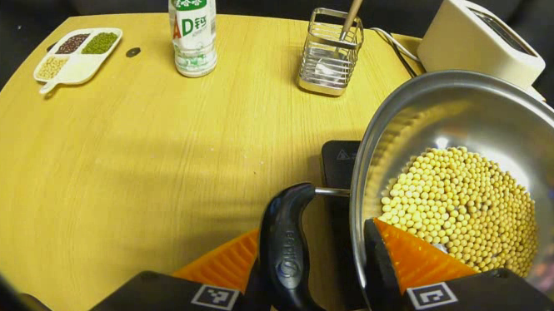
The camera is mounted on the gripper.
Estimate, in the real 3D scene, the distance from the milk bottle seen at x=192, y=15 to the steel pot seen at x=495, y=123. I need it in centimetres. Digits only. 38.0
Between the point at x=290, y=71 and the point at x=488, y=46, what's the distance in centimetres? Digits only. 31.0
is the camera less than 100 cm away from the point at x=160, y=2 Yes.
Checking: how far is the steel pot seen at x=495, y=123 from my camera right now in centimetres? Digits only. 20.1
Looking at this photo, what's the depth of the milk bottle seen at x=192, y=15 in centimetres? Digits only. 28.1
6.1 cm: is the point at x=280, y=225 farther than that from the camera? Yes.
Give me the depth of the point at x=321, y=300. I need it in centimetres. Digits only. 22.0
